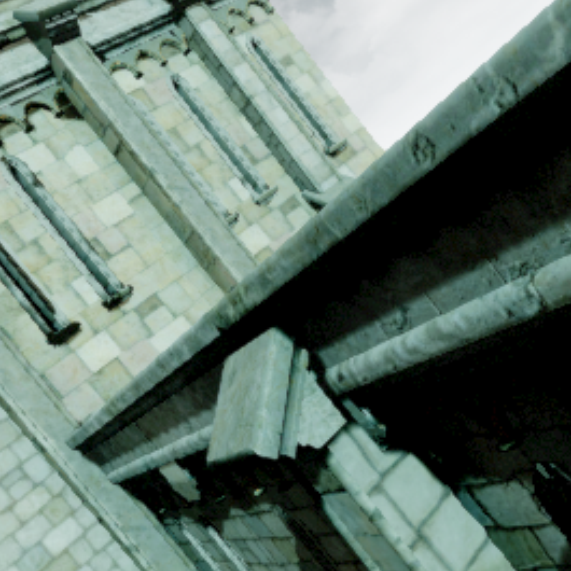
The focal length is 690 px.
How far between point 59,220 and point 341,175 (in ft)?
16.0

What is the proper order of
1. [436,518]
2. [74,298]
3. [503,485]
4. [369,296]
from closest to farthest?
[369,296]
[503,485]
[436,518]
[74,298]

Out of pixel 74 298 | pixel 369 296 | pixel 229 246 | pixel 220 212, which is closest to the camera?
pixel 369 296

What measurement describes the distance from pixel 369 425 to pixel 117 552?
610cm

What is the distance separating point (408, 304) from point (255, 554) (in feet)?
16.2

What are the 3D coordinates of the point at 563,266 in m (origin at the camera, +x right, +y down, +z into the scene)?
(0.95, -0.06, 2.38)

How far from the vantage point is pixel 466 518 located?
13.0ft

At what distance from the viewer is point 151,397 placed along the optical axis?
18.6 ft

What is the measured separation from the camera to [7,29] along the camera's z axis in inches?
406

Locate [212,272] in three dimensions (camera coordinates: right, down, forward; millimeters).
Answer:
(-1137, -173, 10715)

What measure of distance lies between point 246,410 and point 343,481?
2.22ft

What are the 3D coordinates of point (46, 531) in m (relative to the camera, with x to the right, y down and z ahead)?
(-3.01, 3.10, 8.41)

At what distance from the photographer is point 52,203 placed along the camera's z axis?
10.1 meters

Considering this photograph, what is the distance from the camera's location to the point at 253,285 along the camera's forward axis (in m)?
3.53

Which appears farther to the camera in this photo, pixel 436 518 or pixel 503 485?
pixel 436 518

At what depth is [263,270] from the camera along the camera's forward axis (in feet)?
11.1

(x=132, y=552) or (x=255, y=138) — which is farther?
(x=255, y=138)

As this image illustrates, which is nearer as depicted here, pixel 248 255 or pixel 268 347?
pixel 268 347

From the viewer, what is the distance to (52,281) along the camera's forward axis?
31.9ft

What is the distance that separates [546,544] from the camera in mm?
3646

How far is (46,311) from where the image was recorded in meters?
9.65

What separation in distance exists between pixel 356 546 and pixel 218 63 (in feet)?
31.4

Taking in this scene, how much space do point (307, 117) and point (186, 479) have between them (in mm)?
8230
